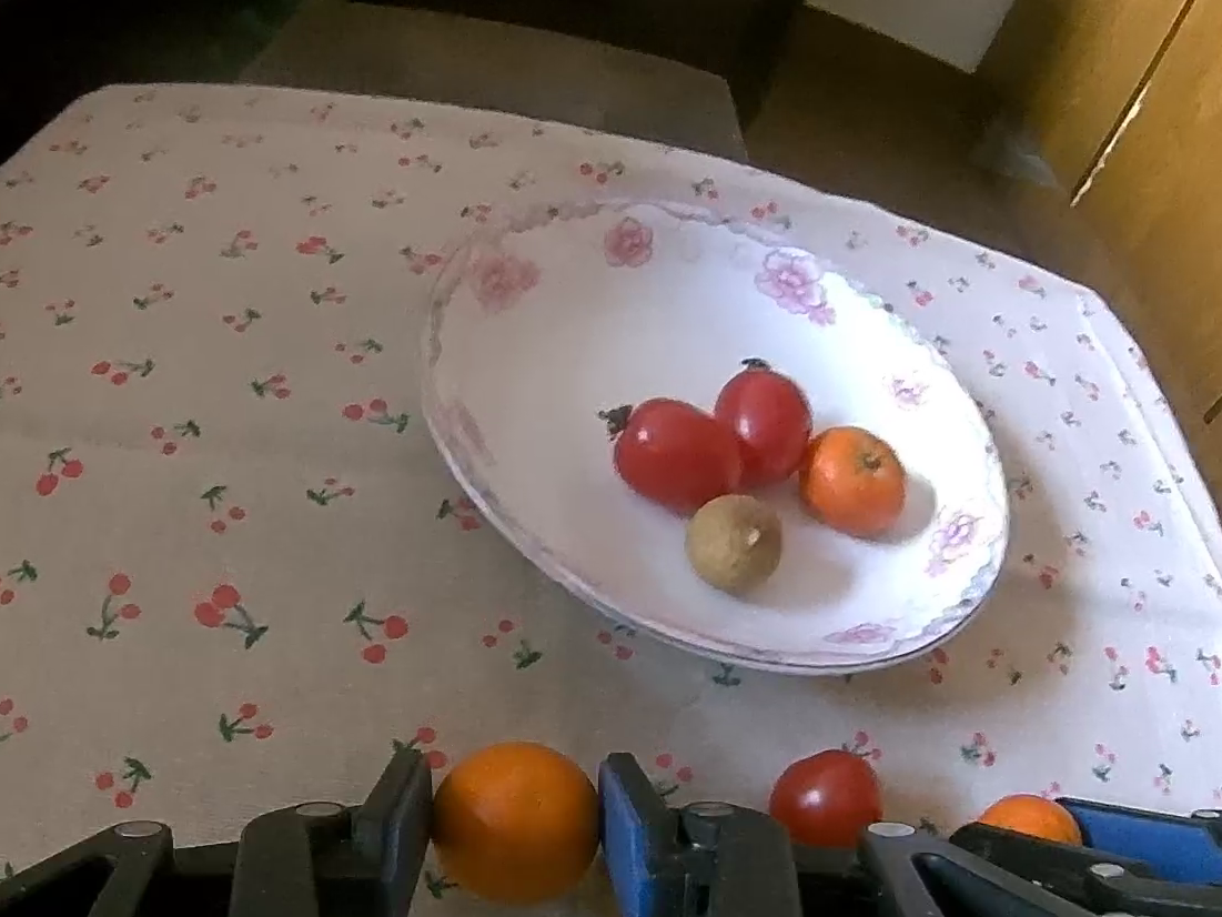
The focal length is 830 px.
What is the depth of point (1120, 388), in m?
0.344
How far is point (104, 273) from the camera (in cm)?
25.4
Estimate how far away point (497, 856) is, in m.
0.139
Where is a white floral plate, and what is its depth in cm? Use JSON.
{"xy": [946, 608], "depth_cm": 20.3}
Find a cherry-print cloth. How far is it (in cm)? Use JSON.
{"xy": [78, 521], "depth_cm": 20.2}
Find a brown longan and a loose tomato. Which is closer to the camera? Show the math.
Brown longan: pixel (733, 545), depth ≈ 20.4 cm
Loose tomato: pixel (826, 797), depth ≈ 18.0 cm
Compare the depths: 18.0 < 20.4
Closer: loose tomato
